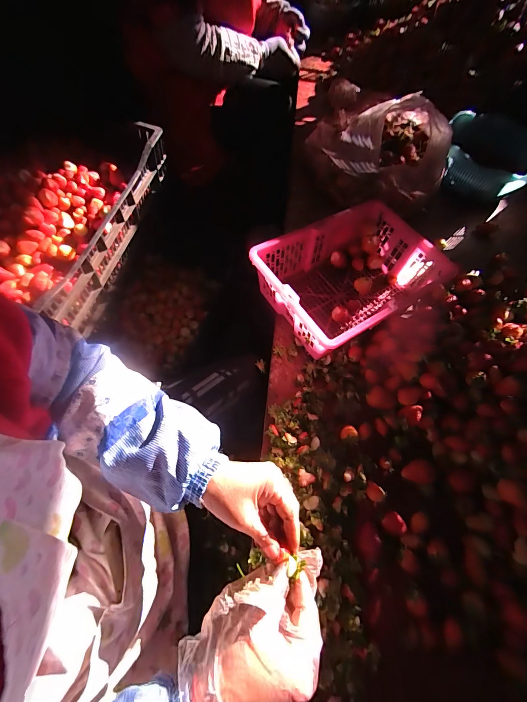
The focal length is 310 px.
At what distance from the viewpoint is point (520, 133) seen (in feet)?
2.80

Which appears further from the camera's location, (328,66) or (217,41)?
(328,66)

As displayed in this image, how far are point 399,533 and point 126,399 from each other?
36.4 cm

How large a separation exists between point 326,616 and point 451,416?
301 mm

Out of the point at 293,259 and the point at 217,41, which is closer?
the point at 293,259

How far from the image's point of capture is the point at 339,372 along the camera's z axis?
48.7cm

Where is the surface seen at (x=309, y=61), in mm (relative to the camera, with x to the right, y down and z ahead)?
(166, -1040, 1095)

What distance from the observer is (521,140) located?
2.813 feet

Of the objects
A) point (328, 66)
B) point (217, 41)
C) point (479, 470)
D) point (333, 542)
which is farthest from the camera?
point (328, 66)

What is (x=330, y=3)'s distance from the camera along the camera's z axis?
1141 millimetres

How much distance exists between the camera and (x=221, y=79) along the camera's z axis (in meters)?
0.73

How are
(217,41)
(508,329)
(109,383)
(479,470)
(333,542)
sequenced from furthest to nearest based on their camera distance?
(217,41) → (508,329) → (479,470) → (333,542) → (109,383)

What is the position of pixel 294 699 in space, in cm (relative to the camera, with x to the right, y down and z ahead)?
(2.3, 25.7, 22.5)

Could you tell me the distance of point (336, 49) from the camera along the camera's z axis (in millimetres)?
1110

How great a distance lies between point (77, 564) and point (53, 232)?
1.906 ft

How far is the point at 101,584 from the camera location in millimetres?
293

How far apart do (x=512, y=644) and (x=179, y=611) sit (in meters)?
0.43

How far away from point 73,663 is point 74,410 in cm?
21.7

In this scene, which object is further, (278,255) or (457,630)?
(278,255)

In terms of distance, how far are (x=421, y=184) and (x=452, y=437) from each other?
1.628ft

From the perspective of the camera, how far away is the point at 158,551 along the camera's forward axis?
43.2 centimetres

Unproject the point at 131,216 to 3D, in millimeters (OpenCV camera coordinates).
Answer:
(-297, -303, 687)

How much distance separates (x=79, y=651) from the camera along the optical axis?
0.885 ft
